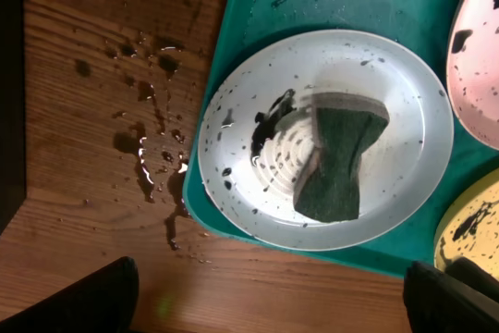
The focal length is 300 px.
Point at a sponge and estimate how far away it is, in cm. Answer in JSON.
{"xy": [349, 116], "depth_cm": 19.3}
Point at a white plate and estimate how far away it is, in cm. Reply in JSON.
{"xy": [329, 60], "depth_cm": 20.3}
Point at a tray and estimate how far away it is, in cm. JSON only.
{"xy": [261, 21], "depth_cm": 19.1}
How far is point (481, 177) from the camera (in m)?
0.256
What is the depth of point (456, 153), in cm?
24.4
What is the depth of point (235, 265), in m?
0.320
